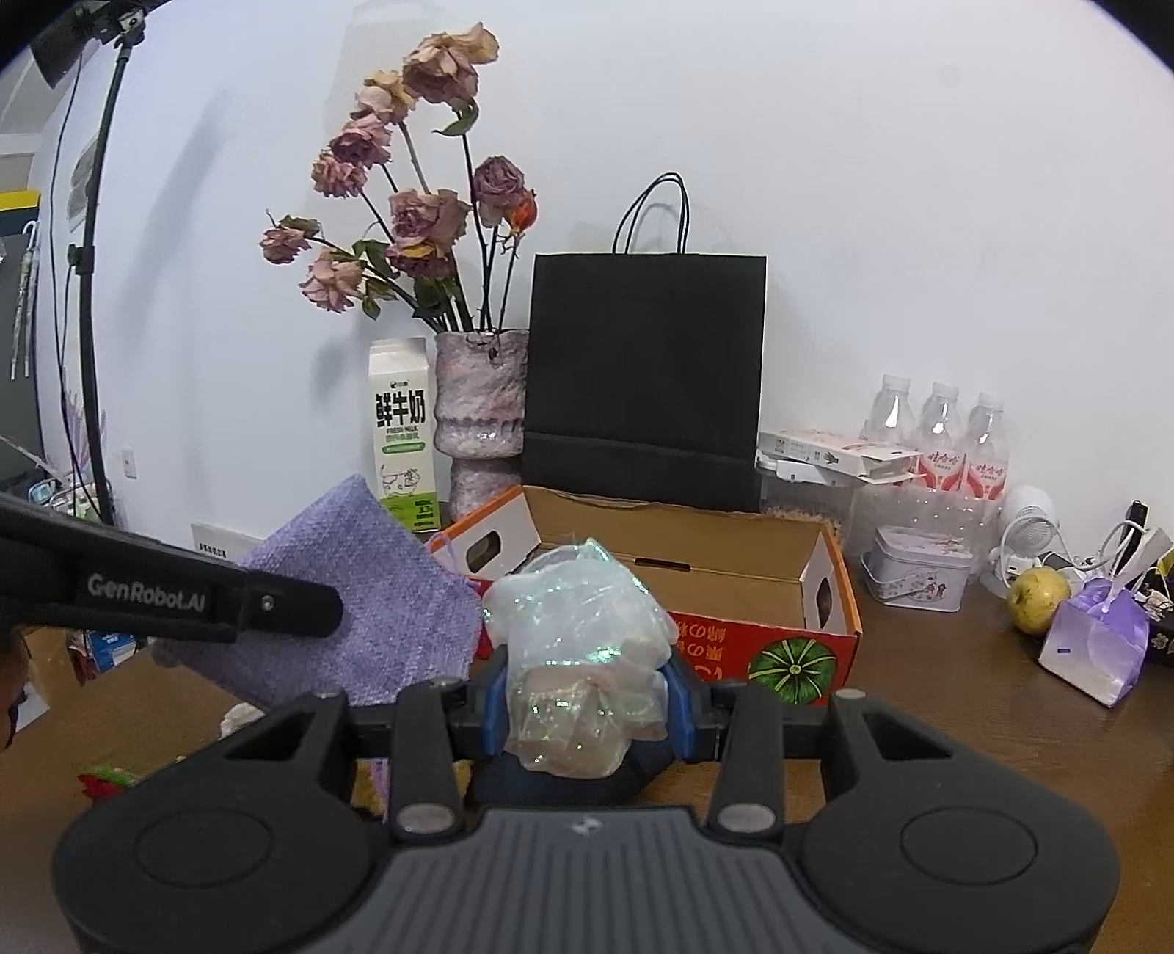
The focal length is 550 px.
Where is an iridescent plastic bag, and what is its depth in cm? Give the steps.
Location: (588, 637)
Opposite edges: (508, 673), (671, 646)
Size in pixels = √((671 − 508)² + (673 − 646)²) = 165 px
Physical size ≈ 3.7 cm
Distance = focal length × physical size ÷ size in pixels = 550 × 3.7 ÷ 165 = 12.3 cm
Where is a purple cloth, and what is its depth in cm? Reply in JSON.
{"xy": [409, 627], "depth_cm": 21.3}
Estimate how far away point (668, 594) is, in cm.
51.6
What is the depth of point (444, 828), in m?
0.054
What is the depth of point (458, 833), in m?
0.054
